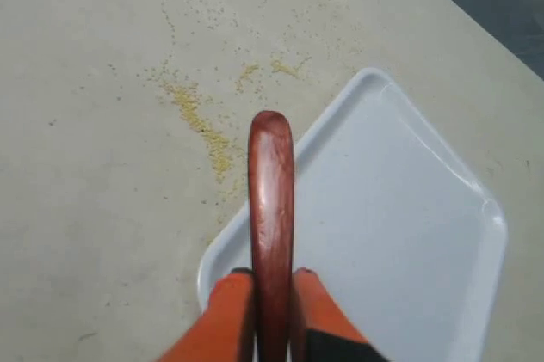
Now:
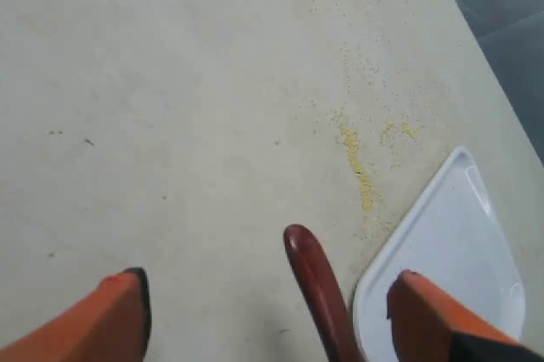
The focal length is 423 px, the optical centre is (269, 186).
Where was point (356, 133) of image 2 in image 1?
[194, 87]
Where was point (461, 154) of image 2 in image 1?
[369, 76]
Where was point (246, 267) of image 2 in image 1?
[11, 276]
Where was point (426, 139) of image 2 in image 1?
[317, 72]
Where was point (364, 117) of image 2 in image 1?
[205, 66]
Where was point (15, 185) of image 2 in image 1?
out of view
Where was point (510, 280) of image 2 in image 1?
[479, 202]
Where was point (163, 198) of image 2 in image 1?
out of view
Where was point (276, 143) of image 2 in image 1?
[51, 123]
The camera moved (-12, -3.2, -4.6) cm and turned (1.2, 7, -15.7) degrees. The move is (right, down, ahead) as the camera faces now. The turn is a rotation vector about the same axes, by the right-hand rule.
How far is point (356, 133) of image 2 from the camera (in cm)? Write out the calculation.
Same point in image 1: (194, 87)
Lens distortion: small
With the camera's turn undone = (194, 87) rotated by (-1.2, -7, 15.7) degrees = (170, 70)
Parallax in x = 170 - 356 = -186 px
Pixels from centre = 170 - 269 = -99 px
Depth = (focal length * move right - pixels from centre * move ahead) / parallax = (423 * (-12) - (-99) * (-4.6)) / (-186) = (-5076 - 455.4) / (-186) = -5531.4 / (-186) = 29.7 cm
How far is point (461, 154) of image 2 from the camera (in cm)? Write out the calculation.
Same point in image 1: (369, 76)
Lens distortion: small
With the camera's turn undone = (369, 76) rotated by (-1.2, -7, 15.7) degrees = (340, 111)
Parallax in x = 340 - 461 = -121 px
Pixels from centre = 340 - 269 = 71 px
Depth = (focal length * move right - pixels from centre * move ahead) / parallax = (423 * (-12) - 71 * (-4.6)) / (-121) = (-5076 - (-326.6)) / (-121) = -4749.4 / (-121) = 39.3 cm
